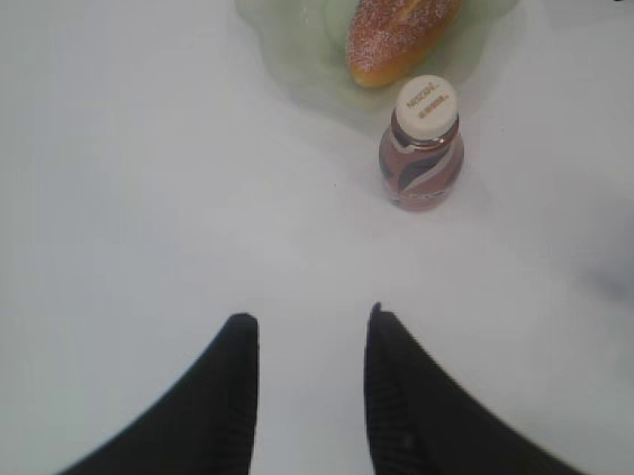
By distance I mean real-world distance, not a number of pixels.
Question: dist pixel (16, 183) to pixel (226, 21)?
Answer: 244 millimetres

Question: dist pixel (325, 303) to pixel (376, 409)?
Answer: 338 millimetres

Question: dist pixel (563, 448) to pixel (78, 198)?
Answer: 437 millimetres

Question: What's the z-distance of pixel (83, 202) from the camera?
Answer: 490 millimetres

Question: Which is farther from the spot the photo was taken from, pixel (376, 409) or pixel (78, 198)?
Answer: pixel (78, 198)

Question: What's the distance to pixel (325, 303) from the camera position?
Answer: 444 millimetres

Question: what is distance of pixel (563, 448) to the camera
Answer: 406 millimetres

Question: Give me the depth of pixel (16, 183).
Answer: 504 millimetres

